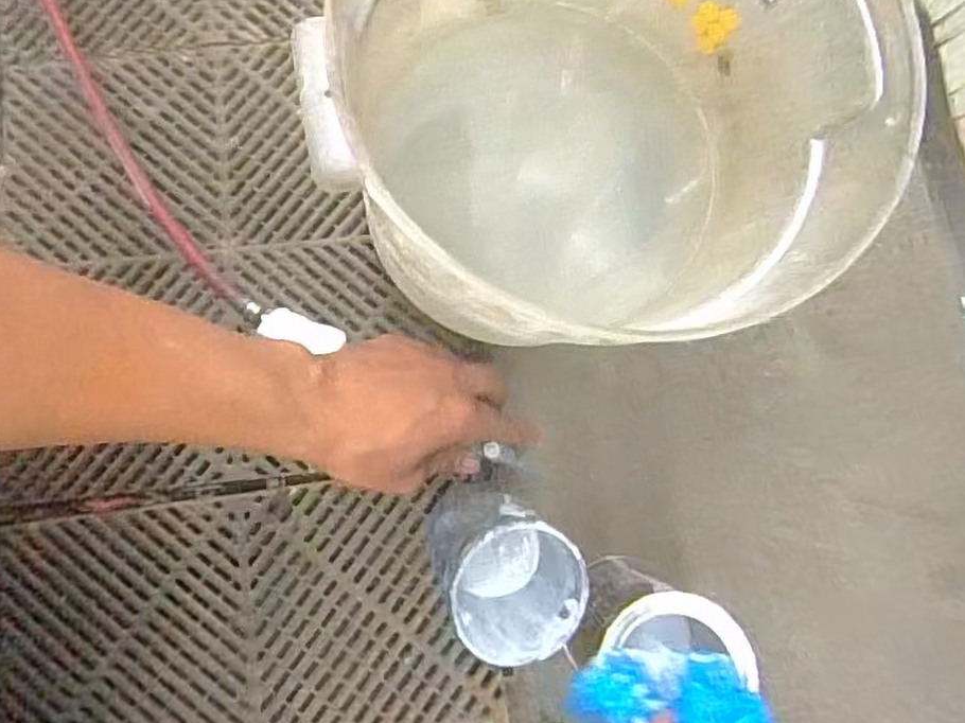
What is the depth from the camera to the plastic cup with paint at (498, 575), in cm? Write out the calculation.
Edges: (493, 483), (493, 668)
Actual size parallel to the image plane ≈ 11.7 cm
Size in the image = 668 − 483 = 185 px
Focal length ≈ 720 px
Depth = focal length × actual size ÷ size in the image = 720 × 11.7 ÷ 185 = 45.5 cm
